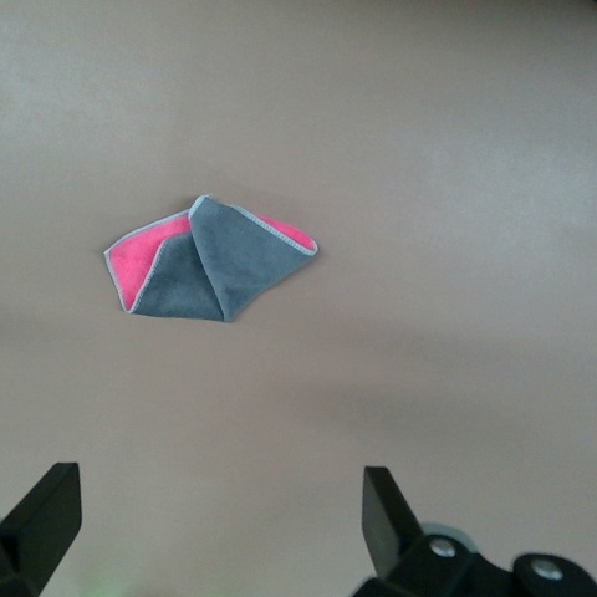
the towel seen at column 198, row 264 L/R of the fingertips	left
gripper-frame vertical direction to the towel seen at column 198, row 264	up
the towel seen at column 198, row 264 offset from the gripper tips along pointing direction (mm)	400
